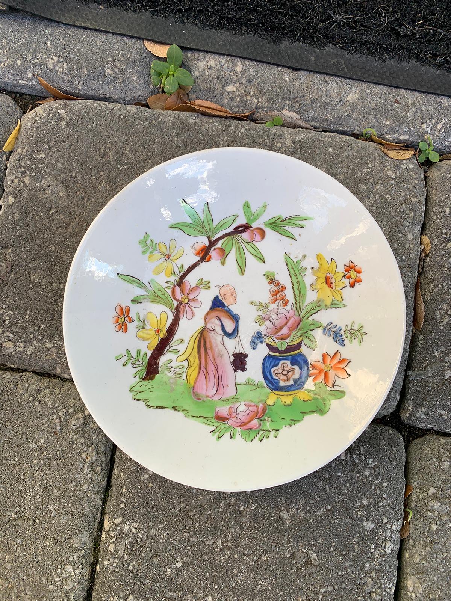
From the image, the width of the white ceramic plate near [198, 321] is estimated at 0.18m.
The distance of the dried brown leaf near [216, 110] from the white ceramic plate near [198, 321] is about 0.13m.
